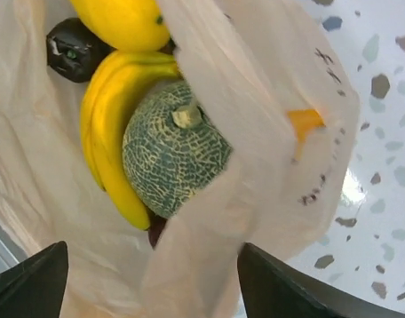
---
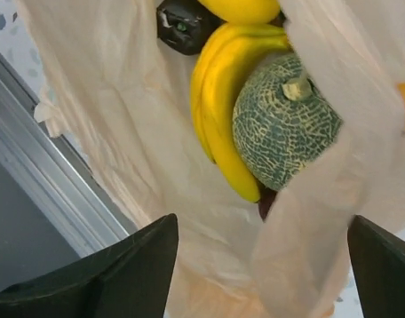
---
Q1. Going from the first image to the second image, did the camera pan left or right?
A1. left

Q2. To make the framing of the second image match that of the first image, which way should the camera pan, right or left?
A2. right

